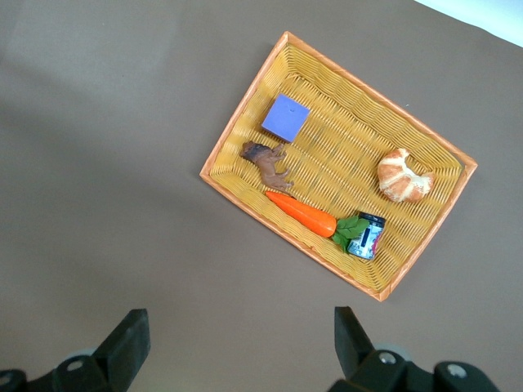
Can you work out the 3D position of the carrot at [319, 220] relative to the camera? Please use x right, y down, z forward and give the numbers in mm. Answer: [99, 42, 566]
